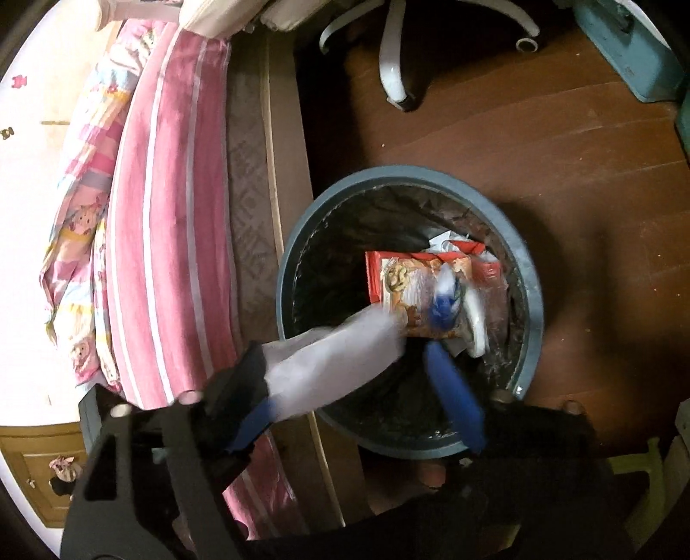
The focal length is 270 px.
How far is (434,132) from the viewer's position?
0.47m

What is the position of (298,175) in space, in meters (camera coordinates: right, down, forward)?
(-0.080, -0.179, 0.427)

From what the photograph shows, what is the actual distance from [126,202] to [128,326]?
0.17m

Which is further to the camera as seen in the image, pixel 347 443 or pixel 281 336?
pixel 347 443

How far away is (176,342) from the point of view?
0.26 m

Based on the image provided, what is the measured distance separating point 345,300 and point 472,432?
1.001 ft

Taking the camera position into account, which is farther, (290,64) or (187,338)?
(290,64)

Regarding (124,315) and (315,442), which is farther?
(315,442)

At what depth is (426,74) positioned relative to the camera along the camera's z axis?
1.487ft

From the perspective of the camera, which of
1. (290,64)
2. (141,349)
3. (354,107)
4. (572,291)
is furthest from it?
(354,107)

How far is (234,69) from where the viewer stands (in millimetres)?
360

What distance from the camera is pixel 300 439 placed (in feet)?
1.12

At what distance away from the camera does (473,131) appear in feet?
1.38

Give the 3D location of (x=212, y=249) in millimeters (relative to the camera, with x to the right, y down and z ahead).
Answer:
(-168, -38, 304)

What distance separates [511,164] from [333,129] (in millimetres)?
458

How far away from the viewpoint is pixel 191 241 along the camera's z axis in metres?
0.28

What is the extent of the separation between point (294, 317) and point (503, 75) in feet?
2.00

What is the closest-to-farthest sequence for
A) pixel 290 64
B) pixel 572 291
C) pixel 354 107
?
pixel 572 291 → pixel 290 64 → pixel 354 107

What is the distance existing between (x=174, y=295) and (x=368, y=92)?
2.069 feet

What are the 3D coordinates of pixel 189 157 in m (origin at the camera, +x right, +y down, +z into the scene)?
(-0.213, -0.167, 0.288)

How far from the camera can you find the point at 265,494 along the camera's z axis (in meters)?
0.27

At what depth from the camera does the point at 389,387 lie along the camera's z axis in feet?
1.03

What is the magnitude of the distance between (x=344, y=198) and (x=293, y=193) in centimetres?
18.5
